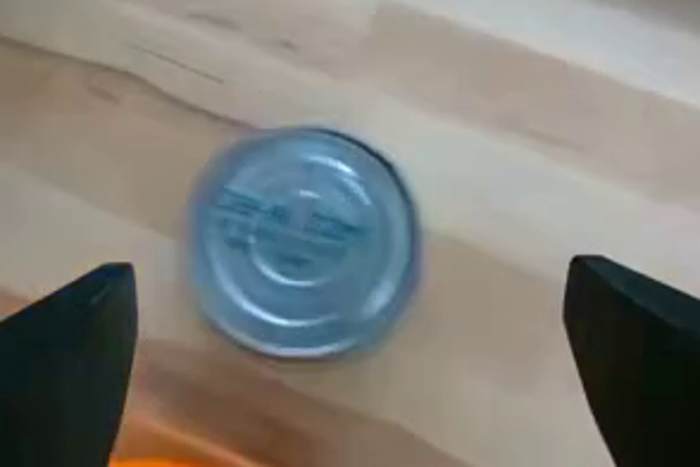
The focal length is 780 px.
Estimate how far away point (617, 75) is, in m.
0.312
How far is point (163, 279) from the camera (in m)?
0.300
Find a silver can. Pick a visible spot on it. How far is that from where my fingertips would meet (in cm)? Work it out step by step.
Where the fingertips would meet: at (372, 309), depth ≈ 10.9 cm
Silver can: at (305, 244), depth ≈ 26.7 cm
Forward = object depth − fingertip depth = 26.7 − 10.9 = 15.8 cm
Right of the fingertips ≈ -0.8 cm
Down from the fingertips ≈ 0.5 cm
Straight-line distance = √(forward² + right² + down²) = √(15.8² + (-0.8)² + 0.5²) = 15.8 cm
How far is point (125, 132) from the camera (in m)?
0.321
